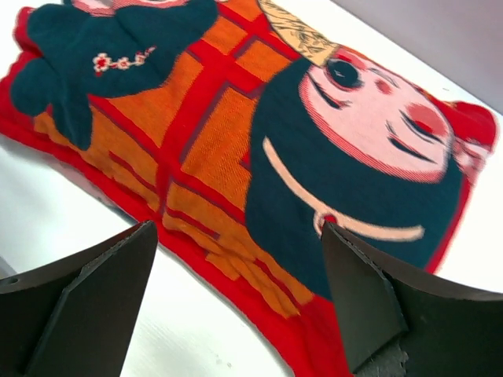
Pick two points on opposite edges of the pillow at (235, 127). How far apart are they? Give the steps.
Actual size: about 31.6 cm
Endpoints: (172, 251), (292, 16)
Size in the image = sqrt((292 - 172)^2 + (251 - 16)^2) = 264 px
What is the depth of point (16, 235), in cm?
45.2
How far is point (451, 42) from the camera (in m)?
0.494
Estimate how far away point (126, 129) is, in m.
0.331
